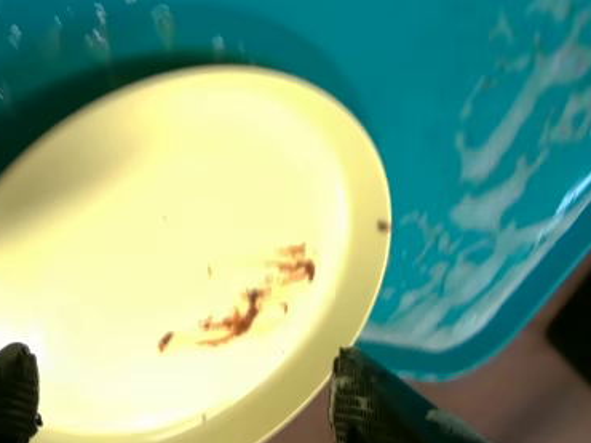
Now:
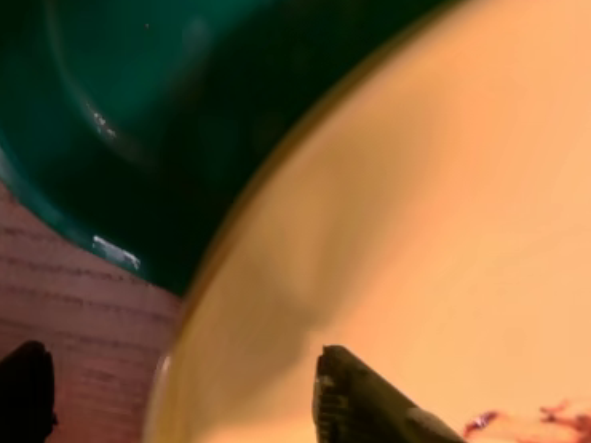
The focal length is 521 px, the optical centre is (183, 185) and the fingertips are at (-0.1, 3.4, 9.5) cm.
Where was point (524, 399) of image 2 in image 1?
[183, 319]
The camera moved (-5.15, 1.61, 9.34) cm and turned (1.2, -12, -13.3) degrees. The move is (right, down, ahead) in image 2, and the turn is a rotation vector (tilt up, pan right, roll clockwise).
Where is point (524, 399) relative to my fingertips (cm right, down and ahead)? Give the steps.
In image 1: (183, 319)
Lens distortion: small
Without the rotation = (183, 319) rotated by (-1.2, 12, 13.3) degrees = (260, 342)
Shift in x = 260 - 524 = -264 px
Pixels from centre = 260 - 183 = 77 px
Depth = (focal length * move right - pixels from centre * move ahead) / shift = (521 * (-5.15) - 77 * 9.34) / (-264) = (-2683.15 - 719.18) / (-264) = -3402.33 / (-264) = 12.9 cm
Right of the camera ~ 8.6 cm
Down from the camera ~ 5.4 cm
Offset = (right, down, depth) - fingertips = (8.6, 5.4, 12.9) - (-0.1, 3.4, 9.5) = (8.7, 2.0, 3.4) cm
Between the fingers? no
